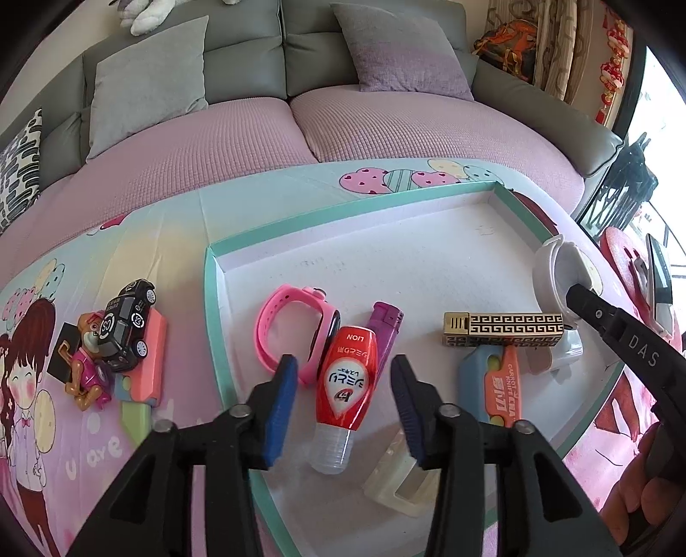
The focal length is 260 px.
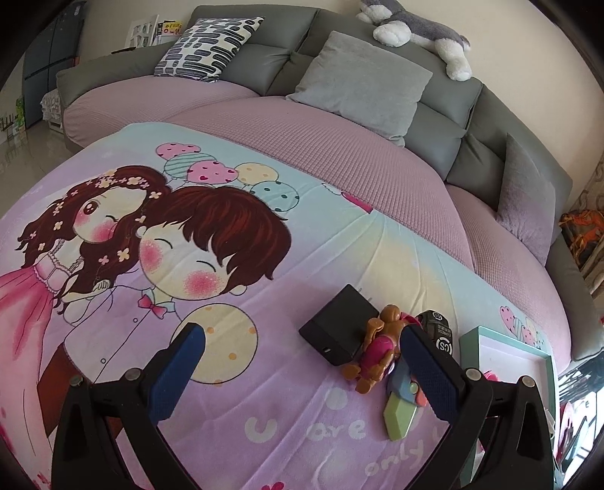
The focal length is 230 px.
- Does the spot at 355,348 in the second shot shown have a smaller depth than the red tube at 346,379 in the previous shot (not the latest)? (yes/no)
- no
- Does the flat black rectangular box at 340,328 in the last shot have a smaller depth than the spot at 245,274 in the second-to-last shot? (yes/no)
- yes
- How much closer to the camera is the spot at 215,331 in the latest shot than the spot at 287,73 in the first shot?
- 17 inches
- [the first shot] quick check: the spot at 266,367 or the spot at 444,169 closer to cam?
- the spot at 266,367
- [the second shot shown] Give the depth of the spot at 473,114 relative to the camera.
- 25 inches
